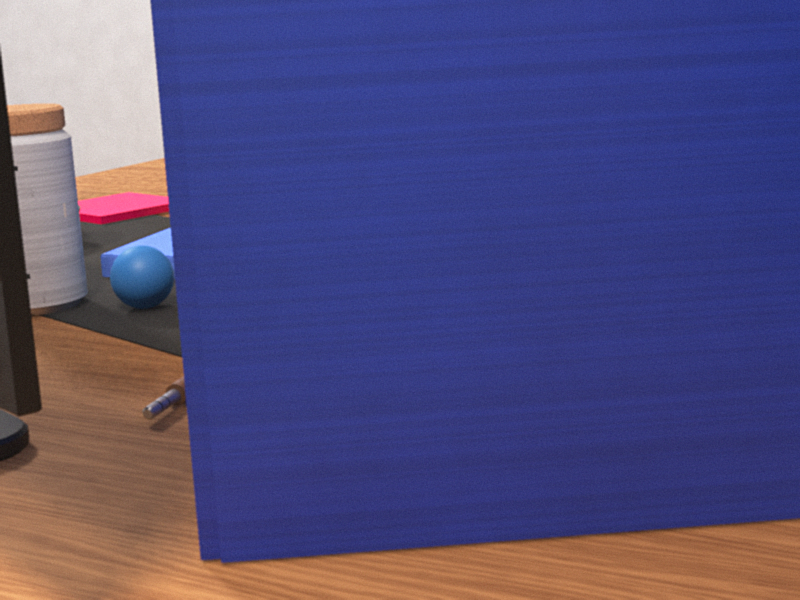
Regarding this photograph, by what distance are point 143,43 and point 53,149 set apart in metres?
3.893

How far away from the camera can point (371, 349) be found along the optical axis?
0.472 metres

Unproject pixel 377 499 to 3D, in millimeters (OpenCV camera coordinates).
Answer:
(-8, 69, 484)

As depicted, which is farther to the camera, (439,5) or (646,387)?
(646,387)

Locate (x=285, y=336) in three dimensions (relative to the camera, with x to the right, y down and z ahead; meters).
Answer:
(-0.039, 0.012, 0.469)

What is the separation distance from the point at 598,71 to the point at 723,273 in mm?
82

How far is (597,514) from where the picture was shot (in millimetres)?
491

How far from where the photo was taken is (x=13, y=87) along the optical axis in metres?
4.821

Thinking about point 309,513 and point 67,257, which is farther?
point 67,257

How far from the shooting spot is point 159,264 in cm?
86.1

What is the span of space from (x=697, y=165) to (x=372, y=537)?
17.0 centimetres

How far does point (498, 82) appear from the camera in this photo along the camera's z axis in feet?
1.492

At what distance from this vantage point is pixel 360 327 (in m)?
0.470

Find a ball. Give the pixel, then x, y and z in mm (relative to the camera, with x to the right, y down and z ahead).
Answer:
(142,277), at (-158, -14, 855)

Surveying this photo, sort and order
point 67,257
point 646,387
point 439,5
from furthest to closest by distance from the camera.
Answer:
point 67,257 → point 646,387 → point 439,5

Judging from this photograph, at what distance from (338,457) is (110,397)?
24.7cm

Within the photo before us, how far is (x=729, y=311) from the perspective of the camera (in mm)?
478

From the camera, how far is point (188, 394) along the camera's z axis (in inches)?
18.67
